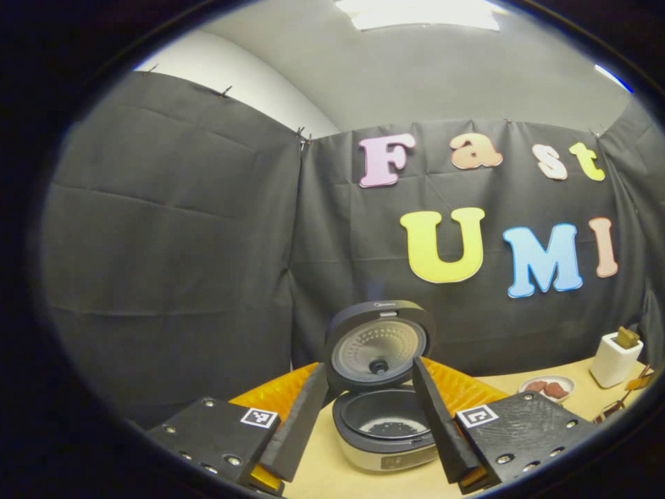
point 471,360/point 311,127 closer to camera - Point 471,360
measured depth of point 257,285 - 0.889 m
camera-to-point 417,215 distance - 0.853 m
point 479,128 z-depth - 0.809 m
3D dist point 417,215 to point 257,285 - 0.747 m
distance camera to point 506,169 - 0.710 m
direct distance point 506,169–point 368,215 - 0.701 m
